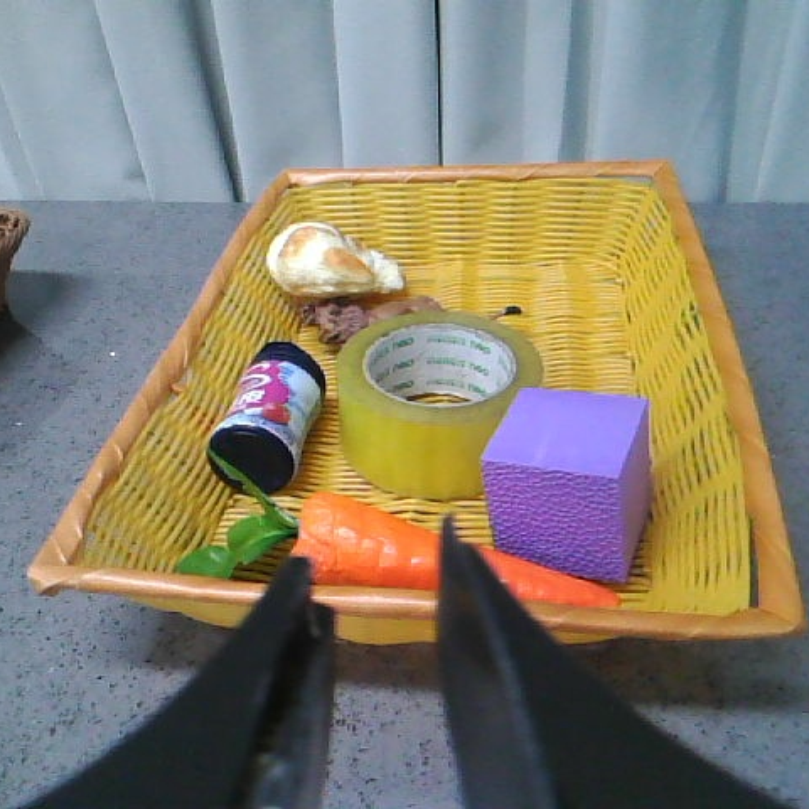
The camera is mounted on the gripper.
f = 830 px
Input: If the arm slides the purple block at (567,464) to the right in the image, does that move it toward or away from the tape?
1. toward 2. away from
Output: 2. away from
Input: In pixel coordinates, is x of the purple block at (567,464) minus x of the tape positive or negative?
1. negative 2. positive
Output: 2. positive
